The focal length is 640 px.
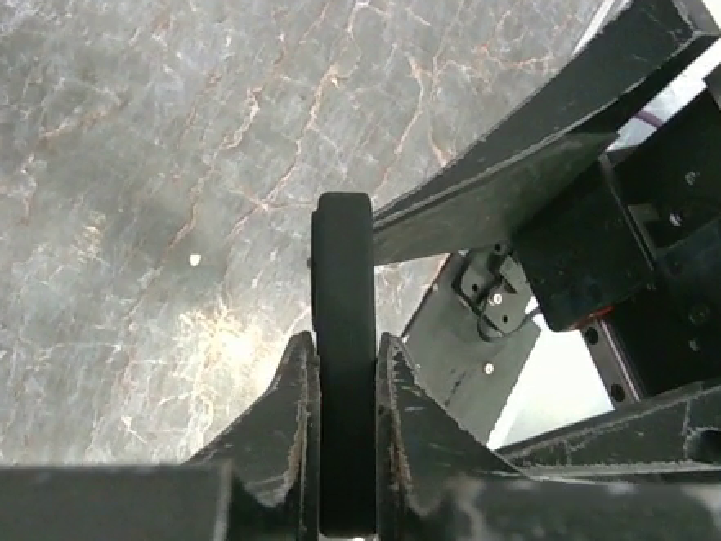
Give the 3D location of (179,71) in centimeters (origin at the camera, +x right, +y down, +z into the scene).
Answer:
(-10.8, -11.8, 37.8)

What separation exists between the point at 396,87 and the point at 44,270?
268mm

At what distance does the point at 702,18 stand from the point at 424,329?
1.108ft

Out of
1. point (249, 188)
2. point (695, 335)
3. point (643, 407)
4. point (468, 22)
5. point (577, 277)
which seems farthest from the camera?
point (468, 22)

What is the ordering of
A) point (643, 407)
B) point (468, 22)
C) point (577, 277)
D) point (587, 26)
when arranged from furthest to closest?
1. point (587, 26)
2. point (468, 22)
3. point (577, 277)
4. point (643, 407)

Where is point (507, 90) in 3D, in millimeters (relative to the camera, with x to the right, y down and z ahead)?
(122, -149, 530)

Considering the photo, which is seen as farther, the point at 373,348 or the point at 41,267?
the point at 41,267

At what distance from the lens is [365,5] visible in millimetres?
454

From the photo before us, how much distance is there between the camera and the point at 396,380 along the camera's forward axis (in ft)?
0.37

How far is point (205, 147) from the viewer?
1.263 ft

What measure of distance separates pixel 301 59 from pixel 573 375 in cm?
34.9

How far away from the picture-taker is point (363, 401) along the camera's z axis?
4.08 inches

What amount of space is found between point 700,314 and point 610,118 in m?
0.06

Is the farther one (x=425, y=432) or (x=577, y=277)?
(x=577, y=277)

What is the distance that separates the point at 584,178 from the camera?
19.6 centimetres

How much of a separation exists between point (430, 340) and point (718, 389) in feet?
1.09

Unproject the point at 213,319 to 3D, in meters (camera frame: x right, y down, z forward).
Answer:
(-0.088, 0.029, 0.384)

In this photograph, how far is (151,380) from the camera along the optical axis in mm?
363

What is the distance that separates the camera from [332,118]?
1.429ft

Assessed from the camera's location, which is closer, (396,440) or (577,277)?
(396,440)

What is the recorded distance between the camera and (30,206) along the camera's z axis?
1.089 ft

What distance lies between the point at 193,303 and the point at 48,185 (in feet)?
0.33

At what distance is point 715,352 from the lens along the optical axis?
168 millimetres
